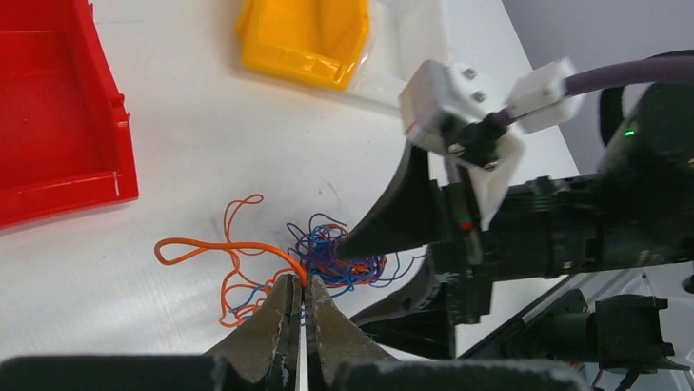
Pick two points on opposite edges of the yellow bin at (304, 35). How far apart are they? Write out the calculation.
True size ≈ 12.5 cm
Edges: (243, 45), (365, 45)
Size in the image = 365 - 243 = 122 px
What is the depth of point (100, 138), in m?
0.331
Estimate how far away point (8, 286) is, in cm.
29.6
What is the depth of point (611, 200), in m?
0.204
